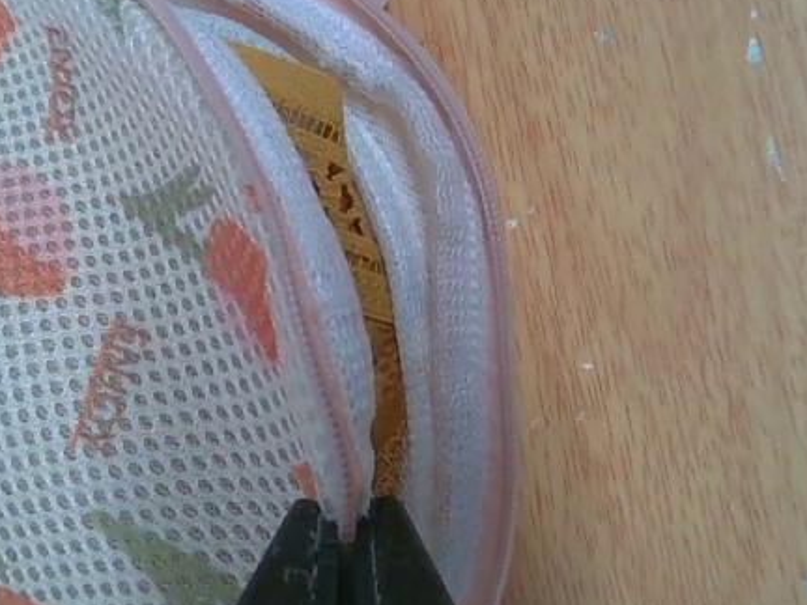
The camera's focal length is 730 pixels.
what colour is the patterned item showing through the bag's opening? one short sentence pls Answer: It is a golden yellow-brown.
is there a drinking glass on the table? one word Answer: No
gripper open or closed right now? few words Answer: Closed, on the bag's edge
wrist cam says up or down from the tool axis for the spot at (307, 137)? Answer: up
